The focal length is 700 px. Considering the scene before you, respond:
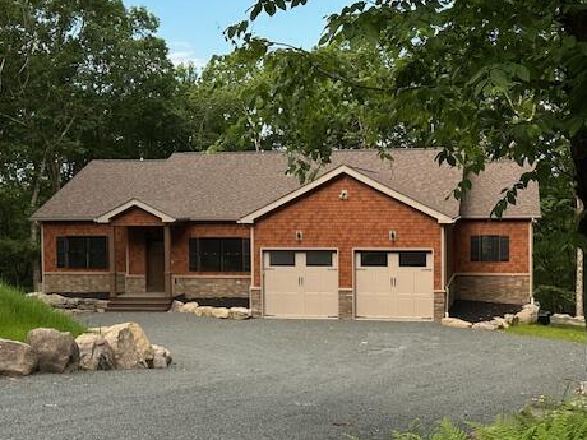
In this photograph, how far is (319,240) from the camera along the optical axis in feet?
72.4

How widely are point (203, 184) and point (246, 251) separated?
408 cm

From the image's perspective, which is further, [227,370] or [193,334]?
[193,334]

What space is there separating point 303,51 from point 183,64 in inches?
1728

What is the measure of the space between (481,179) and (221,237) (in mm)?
9933

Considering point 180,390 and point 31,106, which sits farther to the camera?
point 31,106

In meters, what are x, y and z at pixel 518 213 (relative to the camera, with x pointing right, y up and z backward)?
(7.41, 0.21, -22.64)

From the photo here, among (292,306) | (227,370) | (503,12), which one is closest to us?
(503,12)

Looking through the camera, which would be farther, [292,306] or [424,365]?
[292,306]

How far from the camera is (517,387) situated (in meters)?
11.2

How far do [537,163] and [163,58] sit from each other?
36.5 metres

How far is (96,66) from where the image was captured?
3714cm

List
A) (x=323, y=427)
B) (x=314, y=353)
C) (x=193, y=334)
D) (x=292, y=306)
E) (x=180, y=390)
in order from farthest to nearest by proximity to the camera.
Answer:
(x=292, y=306)
(x=193, y=334)
(x=314, y=353)
(x=180, y=390)
(x=323, y=427)

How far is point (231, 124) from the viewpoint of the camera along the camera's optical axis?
5.80 meters

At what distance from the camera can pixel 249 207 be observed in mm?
25130

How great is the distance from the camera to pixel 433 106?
17.7 feet

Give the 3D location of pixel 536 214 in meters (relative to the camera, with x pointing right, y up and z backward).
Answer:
(7.89, 0.17, -22.30)

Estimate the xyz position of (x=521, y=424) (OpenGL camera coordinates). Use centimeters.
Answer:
(144, -129, -432)

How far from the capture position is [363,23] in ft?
12.9

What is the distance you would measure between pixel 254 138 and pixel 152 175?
76.4ft

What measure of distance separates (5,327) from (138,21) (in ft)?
92.8

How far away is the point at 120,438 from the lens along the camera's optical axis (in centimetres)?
727

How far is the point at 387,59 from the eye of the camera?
25.9 ft
